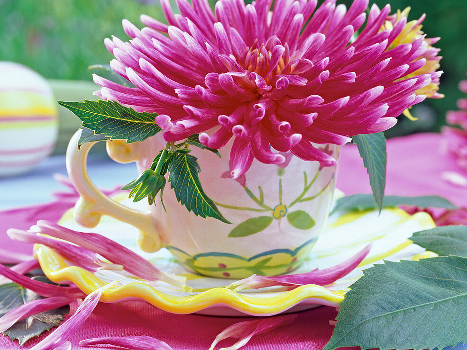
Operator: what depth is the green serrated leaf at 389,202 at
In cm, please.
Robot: Approx. 40.1 centimeters.
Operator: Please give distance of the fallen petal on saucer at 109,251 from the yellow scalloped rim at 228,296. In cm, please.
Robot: Approx. 6.4 centimeters.
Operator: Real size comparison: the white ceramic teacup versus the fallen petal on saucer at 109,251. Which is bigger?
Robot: The white ceramic teacup.
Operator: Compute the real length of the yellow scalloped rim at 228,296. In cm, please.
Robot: Approx. 14.8 centimeters.
